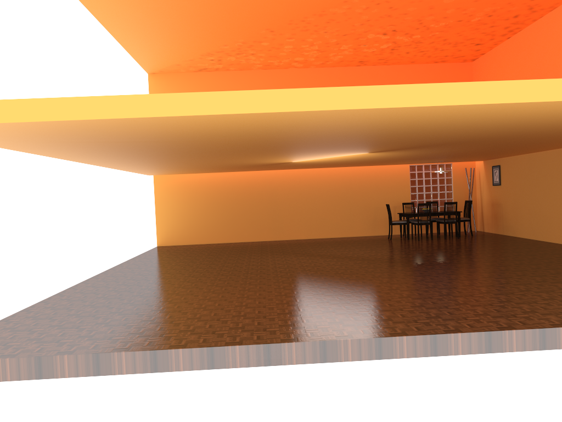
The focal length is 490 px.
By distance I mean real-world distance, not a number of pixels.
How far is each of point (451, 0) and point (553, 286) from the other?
5.14 m

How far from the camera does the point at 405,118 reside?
4.18 m

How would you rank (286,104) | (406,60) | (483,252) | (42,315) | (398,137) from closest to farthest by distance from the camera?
(286,104), (42,315), (398,137), (483,252), (406,60)

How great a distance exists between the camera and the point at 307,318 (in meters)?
4.33

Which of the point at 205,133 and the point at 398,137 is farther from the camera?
the point at 398,137

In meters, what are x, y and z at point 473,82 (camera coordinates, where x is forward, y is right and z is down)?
(3.63, 1.44, -0.96)

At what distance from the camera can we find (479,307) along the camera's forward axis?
175 inches

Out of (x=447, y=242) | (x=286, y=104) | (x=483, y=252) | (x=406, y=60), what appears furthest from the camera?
(x=406, y=60)

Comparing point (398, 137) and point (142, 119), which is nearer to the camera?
point (142, 119)

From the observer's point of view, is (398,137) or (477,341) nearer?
(477,341)

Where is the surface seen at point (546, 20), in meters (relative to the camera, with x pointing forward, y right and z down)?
(8.92, 4.87, -3.48)

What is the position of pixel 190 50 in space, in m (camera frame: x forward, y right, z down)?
(10.12, -1.89, -3.33)

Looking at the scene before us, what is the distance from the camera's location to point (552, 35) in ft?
28.8

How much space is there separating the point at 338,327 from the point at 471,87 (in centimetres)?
213

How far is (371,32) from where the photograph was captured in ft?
31.1

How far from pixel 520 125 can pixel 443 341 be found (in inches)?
103

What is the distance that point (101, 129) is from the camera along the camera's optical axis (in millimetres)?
4056

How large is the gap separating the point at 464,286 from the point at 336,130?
7.59 feet

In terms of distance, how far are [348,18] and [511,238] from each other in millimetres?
5584

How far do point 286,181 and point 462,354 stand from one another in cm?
860

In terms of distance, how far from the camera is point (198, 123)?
397cm

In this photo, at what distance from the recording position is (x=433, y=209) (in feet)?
38.2

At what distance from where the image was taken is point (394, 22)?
8.99 meters
